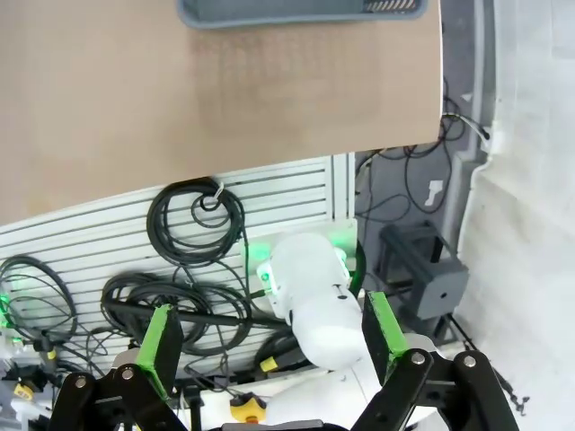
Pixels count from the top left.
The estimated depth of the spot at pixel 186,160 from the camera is 388 mm.
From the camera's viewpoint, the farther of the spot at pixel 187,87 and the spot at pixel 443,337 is the spot at pixel 443,337.
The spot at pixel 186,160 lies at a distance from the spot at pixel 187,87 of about 91 mm.
